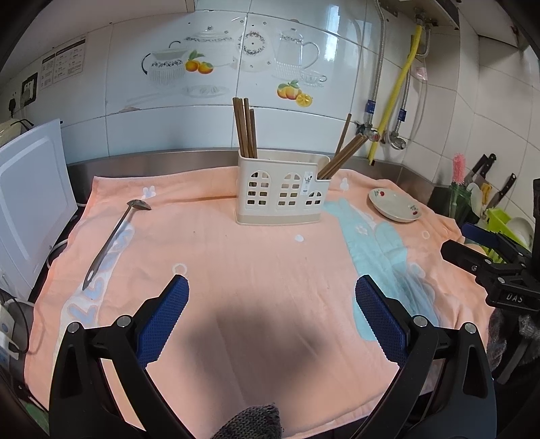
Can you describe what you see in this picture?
A kitchen table with a peach-coloured cover holds a white basket, brown sticks, a ladle and a plate, with a tiled wall behind and dark gripper parts with blue pads in front.
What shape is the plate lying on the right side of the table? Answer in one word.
Round
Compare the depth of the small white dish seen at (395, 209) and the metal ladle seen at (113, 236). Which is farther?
Between the small white dish seen at (395, 209) and the metal ladle seen at (113, 236), the object deeper in the scene is the small white dish.
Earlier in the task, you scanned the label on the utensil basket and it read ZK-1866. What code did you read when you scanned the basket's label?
The label's code was ZK-1866.
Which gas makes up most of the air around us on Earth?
Nitrogen
